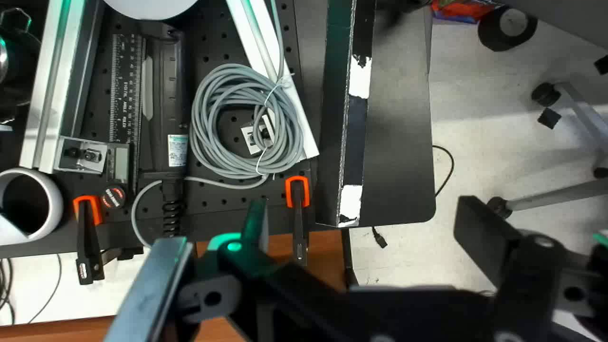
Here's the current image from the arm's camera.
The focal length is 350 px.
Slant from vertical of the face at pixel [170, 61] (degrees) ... 79
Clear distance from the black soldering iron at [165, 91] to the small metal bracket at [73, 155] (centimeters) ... 4.6
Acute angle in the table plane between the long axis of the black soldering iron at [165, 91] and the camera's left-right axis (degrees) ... 88
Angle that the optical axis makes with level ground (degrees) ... 85
